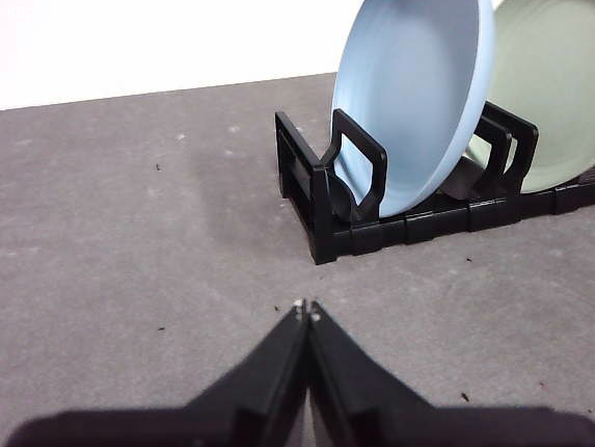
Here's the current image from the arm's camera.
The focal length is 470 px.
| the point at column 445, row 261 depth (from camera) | 341mm |
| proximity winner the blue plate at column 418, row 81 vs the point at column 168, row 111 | the blue plate at column 418, row 81 |
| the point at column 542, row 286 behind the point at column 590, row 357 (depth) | 51mm |
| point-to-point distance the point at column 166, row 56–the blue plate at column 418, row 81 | 476mm |
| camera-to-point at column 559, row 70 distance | 391mm |
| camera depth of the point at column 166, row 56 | 711mm |
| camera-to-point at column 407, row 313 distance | 298mm |
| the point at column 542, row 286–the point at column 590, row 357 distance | 61mm |
